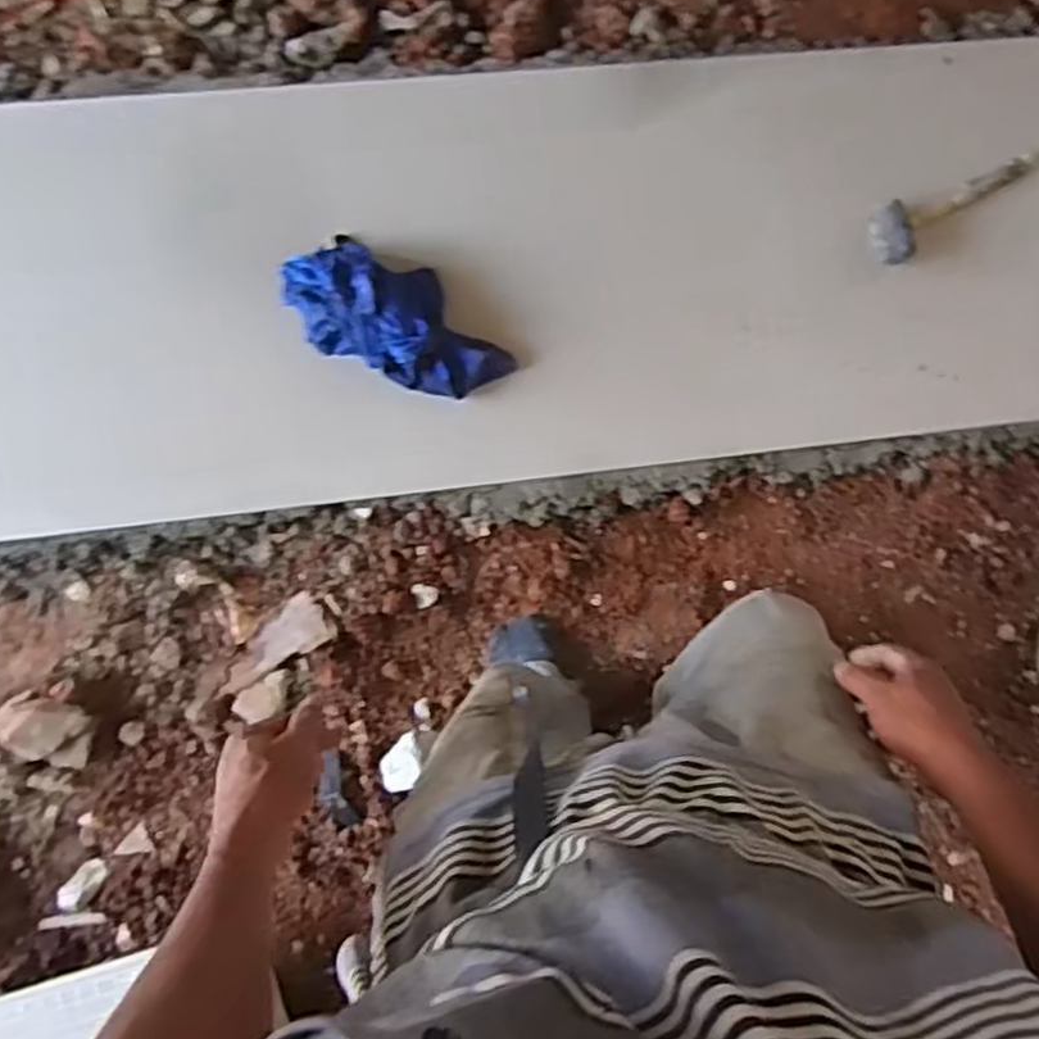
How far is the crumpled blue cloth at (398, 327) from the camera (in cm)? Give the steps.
Endpoints: (279, 272), (517, 369)
True span ≈ 34.9 cm
Apparent span = √((517 - 279)² + (369 - 272)²) = 257 px
Focal length ≈ 880 px
Depth = focal length · true span / apparent span = 880 · 34.9 / 257 = 119.5 cm
